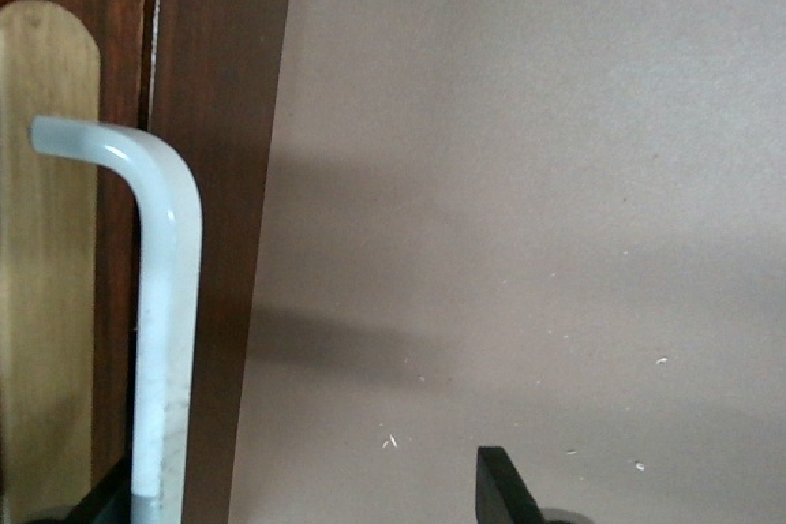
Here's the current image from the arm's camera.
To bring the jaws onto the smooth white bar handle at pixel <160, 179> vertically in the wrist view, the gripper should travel 3.4 inches up.
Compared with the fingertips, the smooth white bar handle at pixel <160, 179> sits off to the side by 1.0 inches left.
